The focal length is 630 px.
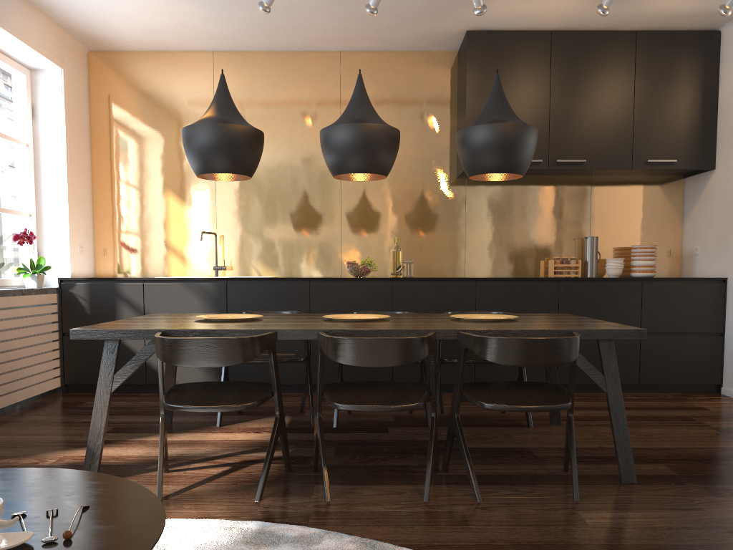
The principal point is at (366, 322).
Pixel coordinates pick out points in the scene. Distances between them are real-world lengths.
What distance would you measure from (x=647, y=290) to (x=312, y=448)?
2.96 m

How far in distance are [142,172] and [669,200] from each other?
4525 millimetres

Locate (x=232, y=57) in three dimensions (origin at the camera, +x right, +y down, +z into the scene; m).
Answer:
(-1.13, -2.23, 5.34)

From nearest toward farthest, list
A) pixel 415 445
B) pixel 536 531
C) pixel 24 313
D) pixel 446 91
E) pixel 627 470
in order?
pixel 536 531
pixel 627 470
pixel 415 445
pixel 24 313
pixel 446 91

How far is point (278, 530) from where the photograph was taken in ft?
7.37

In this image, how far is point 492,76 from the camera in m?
4.89

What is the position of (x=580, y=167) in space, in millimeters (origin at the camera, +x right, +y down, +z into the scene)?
(1674, -1207, 4941)

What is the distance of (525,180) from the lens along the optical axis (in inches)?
213

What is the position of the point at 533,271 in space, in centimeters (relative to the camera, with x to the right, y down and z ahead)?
(145, -45, 548)

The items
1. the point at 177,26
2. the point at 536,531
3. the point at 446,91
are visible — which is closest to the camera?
the point at 536,531

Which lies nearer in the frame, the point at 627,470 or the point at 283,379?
the point at 627,470

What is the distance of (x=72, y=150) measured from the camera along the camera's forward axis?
5070 millimetres

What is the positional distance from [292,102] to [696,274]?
3665 mm

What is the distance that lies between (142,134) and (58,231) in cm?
110

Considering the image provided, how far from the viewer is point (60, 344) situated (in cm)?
482

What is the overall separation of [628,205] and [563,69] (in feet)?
4.33

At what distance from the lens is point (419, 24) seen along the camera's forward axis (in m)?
4.77

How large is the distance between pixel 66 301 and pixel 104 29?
6.91 ft

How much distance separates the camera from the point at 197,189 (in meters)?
5.42

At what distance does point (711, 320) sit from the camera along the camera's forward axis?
4.81 m

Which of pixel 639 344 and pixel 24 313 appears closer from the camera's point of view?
pixel 24 313

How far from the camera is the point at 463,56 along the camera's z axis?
5029mm

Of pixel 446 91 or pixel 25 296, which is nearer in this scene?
pixel 25 296
